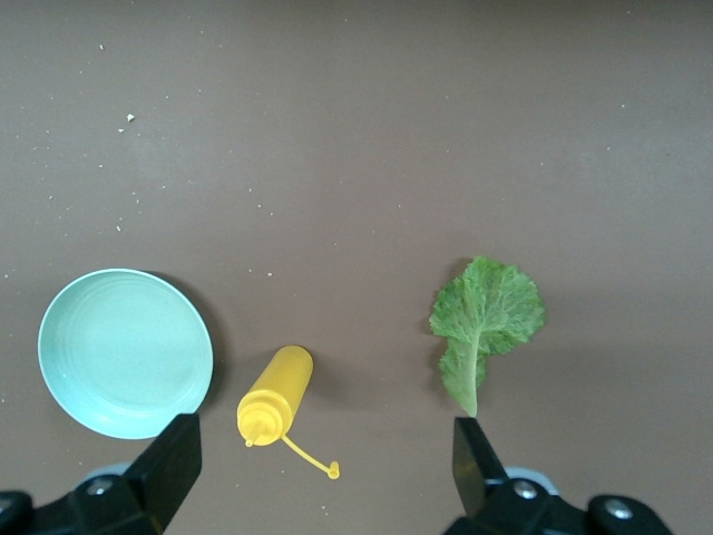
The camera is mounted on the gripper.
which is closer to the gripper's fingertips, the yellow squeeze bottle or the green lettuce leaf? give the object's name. The yellow squeeze bottle.
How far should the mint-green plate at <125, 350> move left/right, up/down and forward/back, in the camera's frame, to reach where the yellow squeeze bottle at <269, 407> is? Right by 19.9 centimeters, down by 1.9 centimeters and back by 14.6 centimeters.
